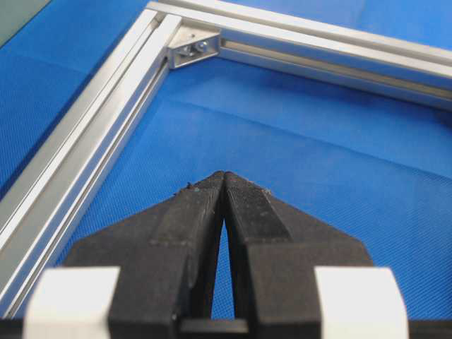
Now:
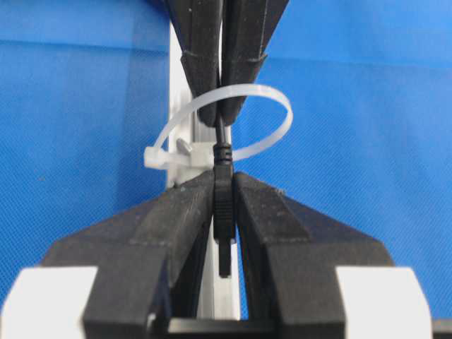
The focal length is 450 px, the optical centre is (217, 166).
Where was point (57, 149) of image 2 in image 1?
[413, 270]
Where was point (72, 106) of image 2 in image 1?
[422, 231]
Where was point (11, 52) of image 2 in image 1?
[363, 164]
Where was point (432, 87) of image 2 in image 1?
out of view
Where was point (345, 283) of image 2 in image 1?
on the gripper
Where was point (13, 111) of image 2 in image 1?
[369, 221]
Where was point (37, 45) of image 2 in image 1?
[386, 163]
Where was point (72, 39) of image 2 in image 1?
[416, 164]
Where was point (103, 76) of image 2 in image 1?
[449, 207]
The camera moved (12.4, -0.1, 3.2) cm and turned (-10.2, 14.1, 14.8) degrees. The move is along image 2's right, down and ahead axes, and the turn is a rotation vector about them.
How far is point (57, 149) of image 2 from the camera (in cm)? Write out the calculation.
Same point in image 1: (413, 270)
Lens distortion: small
With the camera's turn undone = (413, 270) rotated by (10.2, -14.1, -14.8) degrees = (299, 149)
Shift in x = 299 - 57 = 242 px
Pixels from centre = 299 - 217 = 82 px
Depth = (focal length * move right - pixels from centre * move ahead) / shift = (450 * 12.4 - 82 * 3.2) / 242 = (5580 - 262.4) / 242 = 5317.6 / 242 = 22.0 cm
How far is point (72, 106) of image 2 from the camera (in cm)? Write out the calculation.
Same point in image 1: (422, 231)
Lens distortion: small
With the camera's turn undone = (422, 231) rotated by (10.2, -14.1, -14.8) degrees = (299, 112)
Shift in x = 299 - 72 = 227 px
Pixels from centre = 299 - 217 = 82 px
Depth = (focal length * move right - pixels from centre * move ahead) / shift = (450 * 12.4 - 82 * 3.2) / 227 = (5580 - 262.4) / 227 = 5317.6 / 227 = 23.4 cm
